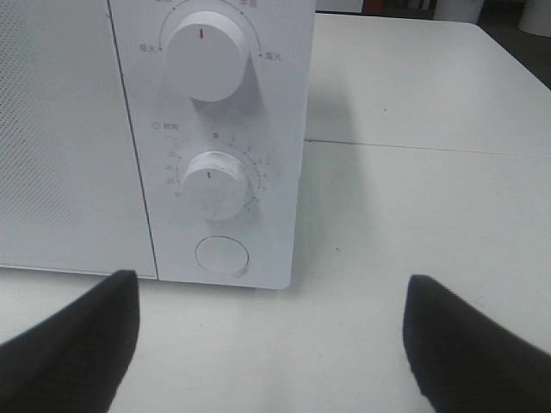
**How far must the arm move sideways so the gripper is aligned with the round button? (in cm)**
3.2 cm left to line up with the round button.

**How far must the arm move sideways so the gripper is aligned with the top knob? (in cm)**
2.9 cm left to line up with the top knob.

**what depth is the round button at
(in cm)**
Maybe 28.3 cm.

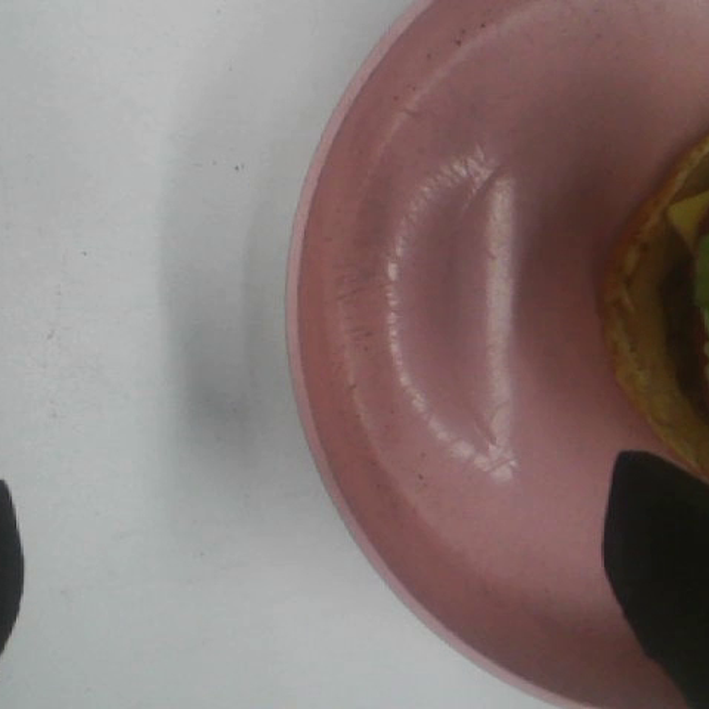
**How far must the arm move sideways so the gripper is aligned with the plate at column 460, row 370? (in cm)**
4.7 cm right to line up with the plate at column 460, row 370.

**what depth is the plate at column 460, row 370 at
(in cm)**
Maybe 20.4 cm.

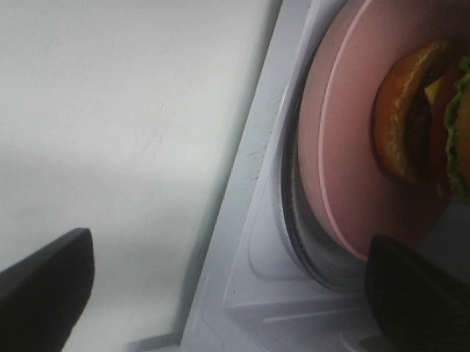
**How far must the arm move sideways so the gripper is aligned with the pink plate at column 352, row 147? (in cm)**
8.6 cm right to line up with the pink plate at column 352, row 147.

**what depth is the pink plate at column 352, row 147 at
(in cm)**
Maybe 26.1 cm.

